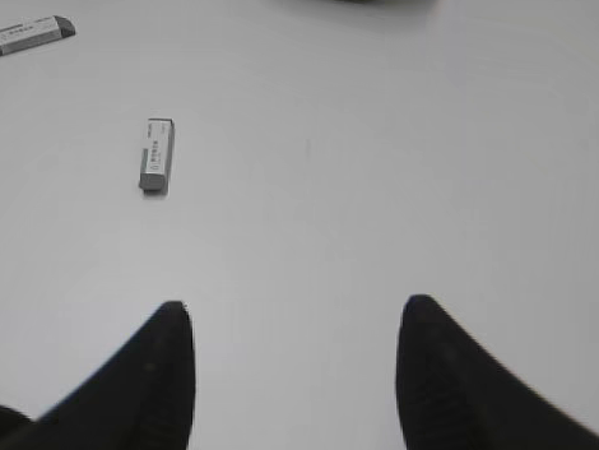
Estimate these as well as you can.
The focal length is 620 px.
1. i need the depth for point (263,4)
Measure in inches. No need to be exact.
It's 20in away.
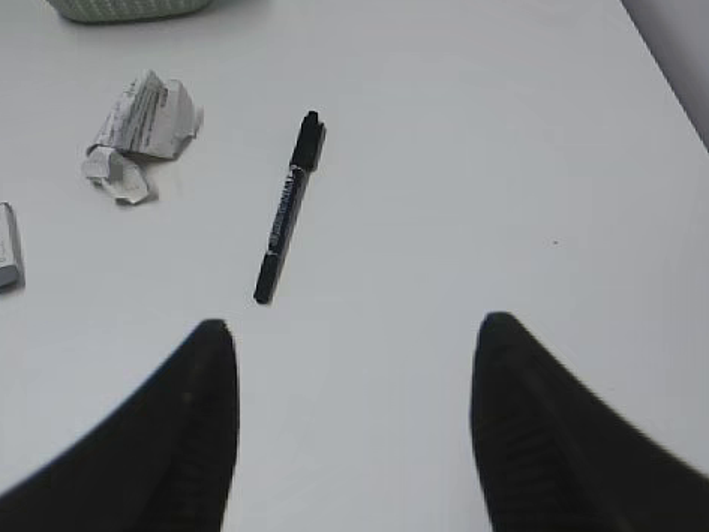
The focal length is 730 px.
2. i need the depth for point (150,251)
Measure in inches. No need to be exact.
It's 16in away.
